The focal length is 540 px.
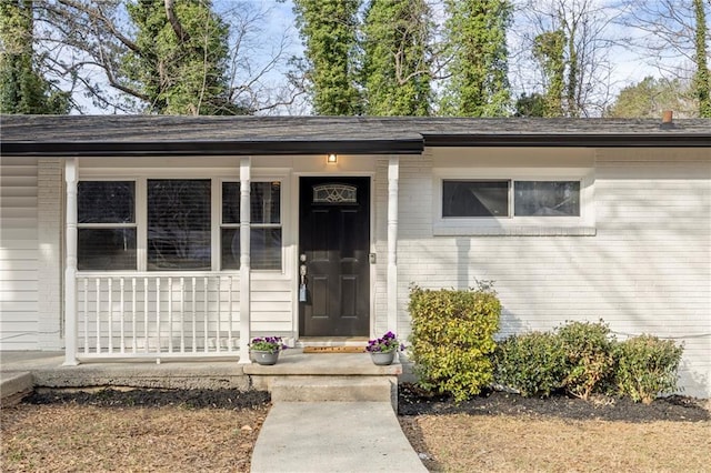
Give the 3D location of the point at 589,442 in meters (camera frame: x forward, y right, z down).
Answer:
(4.50, 1.95, 1.72)

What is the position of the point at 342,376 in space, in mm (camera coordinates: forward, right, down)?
(5363, -127, 1400)

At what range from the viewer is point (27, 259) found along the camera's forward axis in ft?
21.5

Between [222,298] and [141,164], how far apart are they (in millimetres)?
1877

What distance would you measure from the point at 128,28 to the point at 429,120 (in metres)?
14.8

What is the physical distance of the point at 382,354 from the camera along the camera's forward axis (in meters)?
5.35

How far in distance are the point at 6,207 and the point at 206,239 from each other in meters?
2.45

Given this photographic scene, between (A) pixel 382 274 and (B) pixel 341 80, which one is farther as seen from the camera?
(B) pixel 341 80

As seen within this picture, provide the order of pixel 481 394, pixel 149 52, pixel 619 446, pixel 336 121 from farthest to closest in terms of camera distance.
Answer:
pixel 149 52, pixel 336 121, pixel 481 394, pixel 619 446

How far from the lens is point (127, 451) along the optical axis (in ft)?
13.2

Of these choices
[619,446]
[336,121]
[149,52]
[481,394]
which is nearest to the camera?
[619,446]

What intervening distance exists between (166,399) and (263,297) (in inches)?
68.6

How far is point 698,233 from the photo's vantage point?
6434 mm

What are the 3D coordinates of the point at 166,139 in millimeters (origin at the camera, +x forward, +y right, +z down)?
(5621, -1977, -1015)

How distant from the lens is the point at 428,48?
59.2 feet

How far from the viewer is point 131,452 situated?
13.1 ft

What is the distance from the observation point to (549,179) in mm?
6609

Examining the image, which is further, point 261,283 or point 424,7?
point 424,7

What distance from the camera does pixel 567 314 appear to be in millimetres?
6418

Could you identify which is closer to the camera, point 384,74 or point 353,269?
point 353,269

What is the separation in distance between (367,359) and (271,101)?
1510cm

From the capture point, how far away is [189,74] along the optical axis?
17.1 m

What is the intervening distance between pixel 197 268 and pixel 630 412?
5.02 metres
